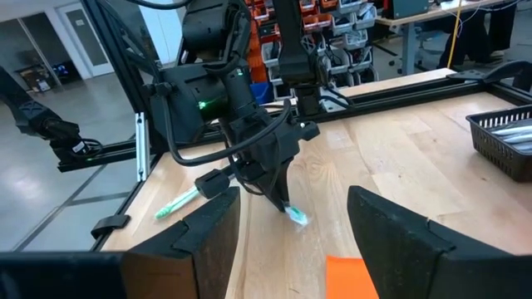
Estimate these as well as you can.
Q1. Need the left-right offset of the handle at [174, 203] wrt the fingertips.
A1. 0.164 meters to the left.

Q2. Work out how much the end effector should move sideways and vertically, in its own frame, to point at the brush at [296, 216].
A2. 0.029 meters to the right; 0.158 meters down.

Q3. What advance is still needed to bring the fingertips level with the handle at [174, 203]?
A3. 0.286 meters.

